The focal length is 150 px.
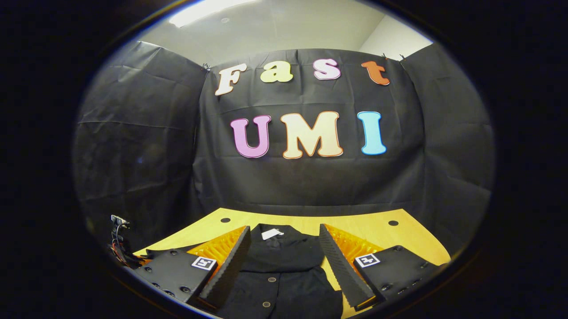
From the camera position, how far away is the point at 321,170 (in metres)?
0.839

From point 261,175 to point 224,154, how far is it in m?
0.322

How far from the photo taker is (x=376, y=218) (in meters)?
0.560

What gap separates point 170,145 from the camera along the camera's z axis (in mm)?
770

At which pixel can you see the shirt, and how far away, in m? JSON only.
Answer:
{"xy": [284, 266], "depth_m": 0.350}

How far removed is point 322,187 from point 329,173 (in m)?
0.104

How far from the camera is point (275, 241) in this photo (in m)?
0.489

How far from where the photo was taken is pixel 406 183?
2.348 feet

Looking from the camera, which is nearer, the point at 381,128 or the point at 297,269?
the point at 297,269

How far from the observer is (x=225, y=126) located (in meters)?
0.943

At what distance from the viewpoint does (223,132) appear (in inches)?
37.49

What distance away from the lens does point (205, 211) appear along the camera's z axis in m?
1.057

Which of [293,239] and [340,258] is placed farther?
[293,239]

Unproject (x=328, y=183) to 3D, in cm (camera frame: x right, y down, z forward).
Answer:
(28.5, 6.8, 84.5)

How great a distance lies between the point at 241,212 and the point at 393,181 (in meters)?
0.972

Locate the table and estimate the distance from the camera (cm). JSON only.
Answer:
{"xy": [359, 226], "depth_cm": 53.0}

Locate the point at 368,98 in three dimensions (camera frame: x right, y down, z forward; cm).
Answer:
(56.3, -54.9, 69.6)

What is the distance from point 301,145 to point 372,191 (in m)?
0.567

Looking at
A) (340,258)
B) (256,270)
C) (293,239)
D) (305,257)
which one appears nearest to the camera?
(340,258)
